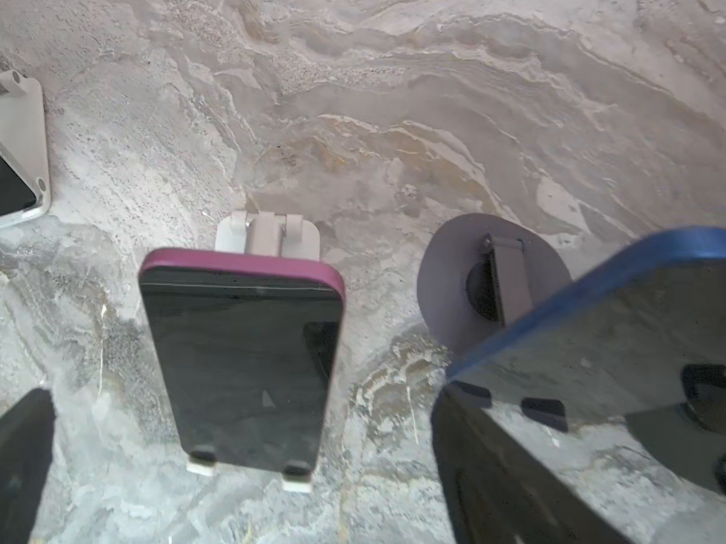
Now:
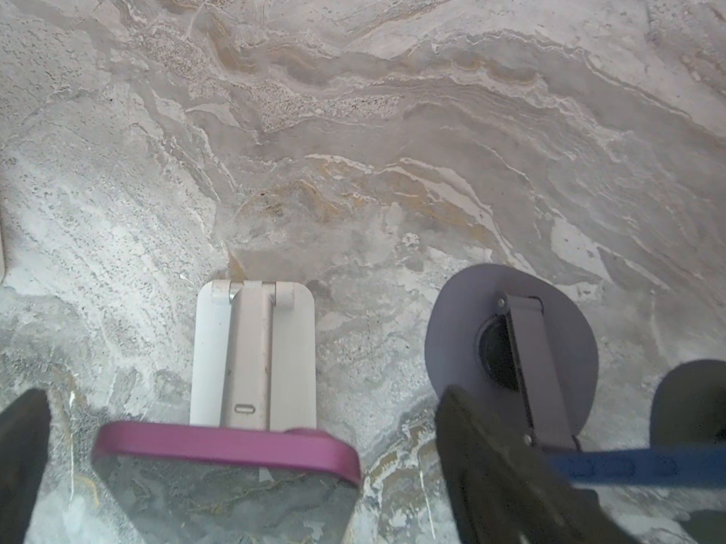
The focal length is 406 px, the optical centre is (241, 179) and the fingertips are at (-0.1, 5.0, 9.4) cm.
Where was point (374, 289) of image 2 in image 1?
[374, 231]
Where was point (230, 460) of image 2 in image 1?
[248, 272]
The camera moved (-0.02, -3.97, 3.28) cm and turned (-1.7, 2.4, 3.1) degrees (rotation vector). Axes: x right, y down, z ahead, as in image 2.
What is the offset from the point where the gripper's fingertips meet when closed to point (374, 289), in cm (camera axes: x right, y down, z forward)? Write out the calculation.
Match in image 1: (374, 231)
Lens distortion: small
Corrected for the turn = (374, 231) rotated by (1.7, -2.4, -3.1) degrees = (357, 212)
Disparity in y = 212 - 289 = -77 px
Pixels from centre = 212 - 179 = 33 px
Depth = (focal length * move down - pixels from centre * move ahead) / disparity = (406 * (-3.97) - 33 * 3.28) / (-77) = (-1611.82 - 108.24) / (-77) = -1720.06 / (-77) = 22.3 cm
Right of the camera ~ 7.4 cm
Down from the camera ~ 5.7 cm
From the fingertips = (right, down, depth) - fingertips = (7.4, 5.7, 22.3) - (-0.1, 5.0, 9.4) = (7.5, 0.7, 12.9) cm
Would the fingertips close on that exact spot? no
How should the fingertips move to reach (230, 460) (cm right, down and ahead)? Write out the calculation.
Match in image 1: (248, 272)
Lens distortion: small
Corrected for the turn = (248, 272) rotated by (1.7, -2.4, -3.1) degrees = (236, 259)
Disparity in y = 259 - 460 = -201 px
Pixels from centre = 259 - 179 = 80 px
Depth = (focal length * move down - pixels from centre * move ahead) / disparity = (406 * (-3.97) - 80 * 3.28) / (-201) = (-1611.82 - 262.4) / (-201) = -1874.22 / (-201) = 9.3 cm
Right of the camera ~ -0.2 cm
Down from the camera ~ 6.0 cm
From the fingertips = (right, down, depth) - fingertips = (-0.2, 6.0, 9.3) - (-0.1, 5.0, 9.4) = (-0.1, 1.0, -0.1) cm
Would the fingertips close on that exact spot? yes
